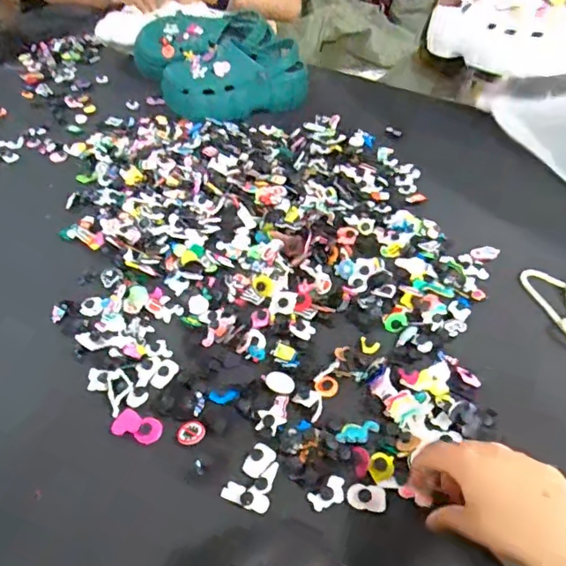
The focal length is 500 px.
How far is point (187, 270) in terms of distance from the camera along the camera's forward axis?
61.7cm

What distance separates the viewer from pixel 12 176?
790 millimetres

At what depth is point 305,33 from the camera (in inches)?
56.49

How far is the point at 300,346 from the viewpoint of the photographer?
1.750 ft

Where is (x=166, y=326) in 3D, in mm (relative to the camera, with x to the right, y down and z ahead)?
(-132, 49, 567)

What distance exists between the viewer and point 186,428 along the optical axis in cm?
47.0

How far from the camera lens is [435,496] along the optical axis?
1.351 feet

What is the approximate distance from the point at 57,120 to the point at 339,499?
2.678 ft

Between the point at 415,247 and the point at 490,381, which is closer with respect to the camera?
the point at 490,381

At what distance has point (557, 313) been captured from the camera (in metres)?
0.566

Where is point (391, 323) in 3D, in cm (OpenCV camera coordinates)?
(11.9, 4.4, 55.0)

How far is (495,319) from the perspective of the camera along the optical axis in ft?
1.833

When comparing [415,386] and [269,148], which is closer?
[415,386]

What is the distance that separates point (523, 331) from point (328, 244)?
24.7 centimetres

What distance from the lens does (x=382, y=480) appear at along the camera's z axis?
17.01 inches

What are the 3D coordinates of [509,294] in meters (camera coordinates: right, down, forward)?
(0.264, 0.013, 0.586)

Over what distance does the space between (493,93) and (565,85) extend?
0.280 ft

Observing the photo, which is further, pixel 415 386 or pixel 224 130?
pixel 224 130

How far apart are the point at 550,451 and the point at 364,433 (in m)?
0.171

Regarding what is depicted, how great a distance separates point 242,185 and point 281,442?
39.5 cm

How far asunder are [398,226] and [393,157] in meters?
0.177

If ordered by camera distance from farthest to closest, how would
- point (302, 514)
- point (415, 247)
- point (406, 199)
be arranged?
point (406, 199) > point (415, 247) > point (302, 514)

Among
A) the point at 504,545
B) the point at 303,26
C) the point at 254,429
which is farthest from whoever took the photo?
the point at 303,26
